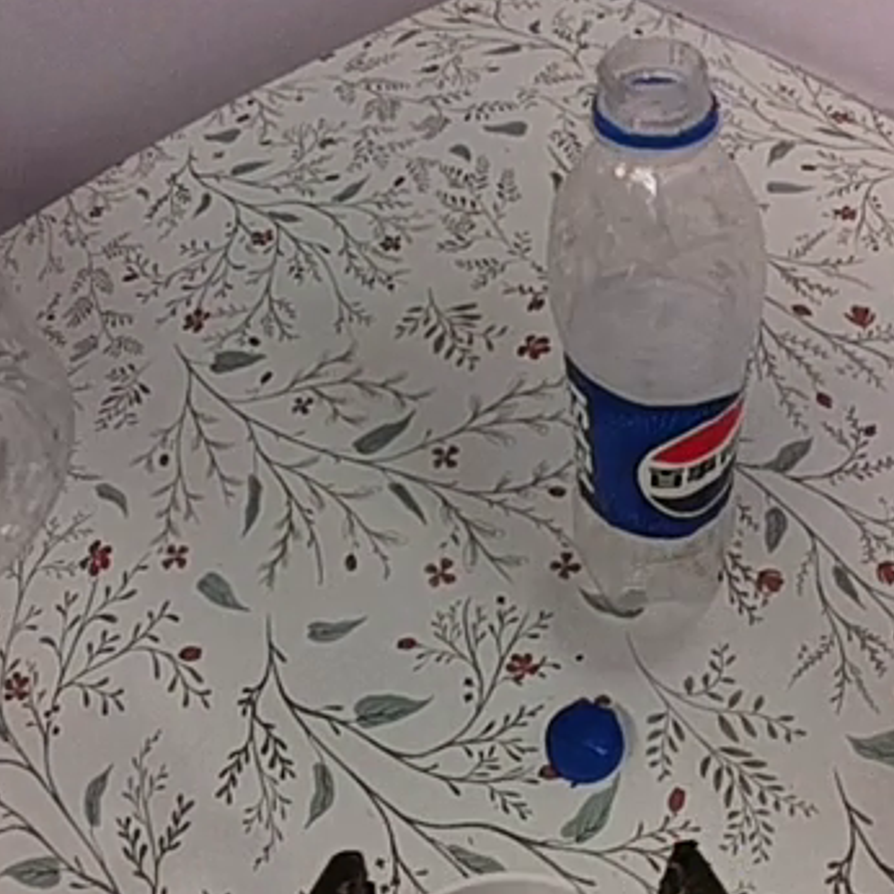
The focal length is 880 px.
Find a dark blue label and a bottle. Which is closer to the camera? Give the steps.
Dark blue label: at (652, 466), depth ≈ 26.9 cm
Bottle: at (660, 236), depth ≈ 20.8 cm
Depths: 20.8 < 26.9
Closer to the camera: bottle
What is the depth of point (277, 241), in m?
0.540
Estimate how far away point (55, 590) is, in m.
0.398
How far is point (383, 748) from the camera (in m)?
0.335
